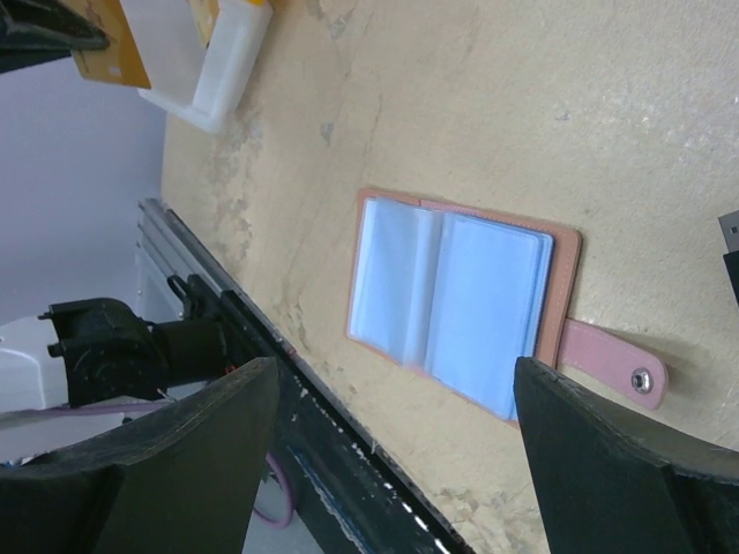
The distance from the camera to the point at (528, 37) comes out to 23.3 centimetres.
Measured point to point, the point at (689, 201) and the point at (510, 88) are 10.1 centimetres apart.
Relative to the camera, the point at (510, 88) sits at a depth of 24.2 centimetres.
From the viewpoint of this photo, the point at (689, 201) is 18.4 centimetres away.
From the viewpoint of this photo, the point at (410, 447) is 32.2 centimetres away.
Measured from the camera, the point at (221, 423) is 10.1 centimetres away.
